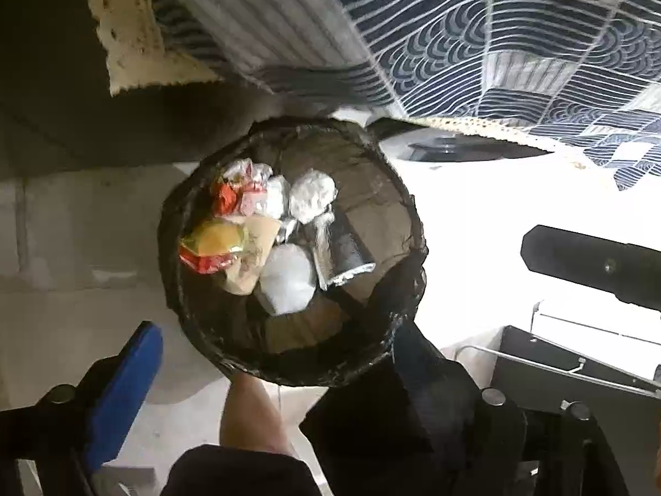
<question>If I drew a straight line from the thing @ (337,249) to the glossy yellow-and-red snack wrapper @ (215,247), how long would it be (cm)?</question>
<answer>13.5 cm.</answer>
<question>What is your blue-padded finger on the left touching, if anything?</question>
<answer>Nothing</answer>
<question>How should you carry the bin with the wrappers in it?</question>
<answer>Upright, so nothing spills</answer>
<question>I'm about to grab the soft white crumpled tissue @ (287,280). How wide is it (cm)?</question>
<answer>6.3 cm.</answer>
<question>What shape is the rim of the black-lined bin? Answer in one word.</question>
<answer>Round</answer>
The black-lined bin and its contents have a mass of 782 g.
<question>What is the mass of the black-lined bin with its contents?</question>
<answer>782 g</answer>
